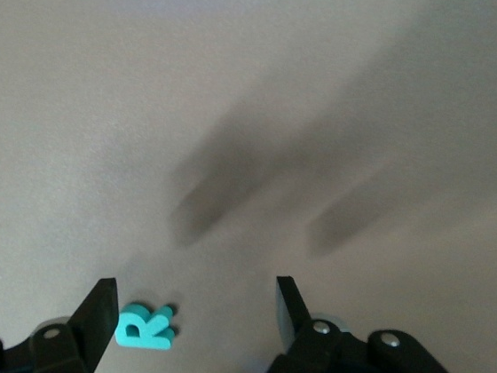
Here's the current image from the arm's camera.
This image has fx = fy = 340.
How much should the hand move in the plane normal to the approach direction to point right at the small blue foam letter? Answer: 3.4 centimetres left, then 4.4 centimetres down
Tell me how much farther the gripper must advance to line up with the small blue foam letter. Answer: 3.4 centimetres
